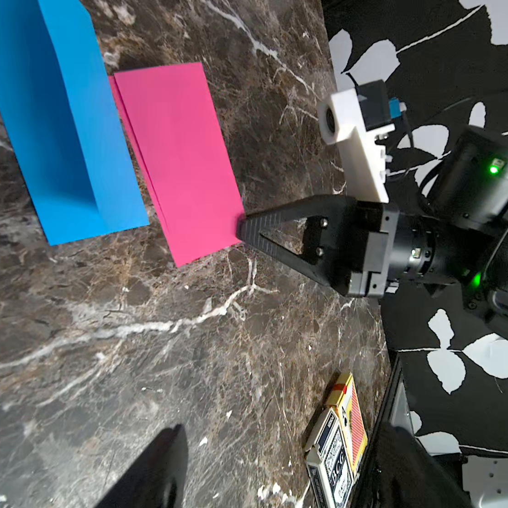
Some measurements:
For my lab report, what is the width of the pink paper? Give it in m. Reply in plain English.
Somewhere near 0.057 m.

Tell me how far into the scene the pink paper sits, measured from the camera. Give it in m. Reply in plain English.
0.198 m or so.

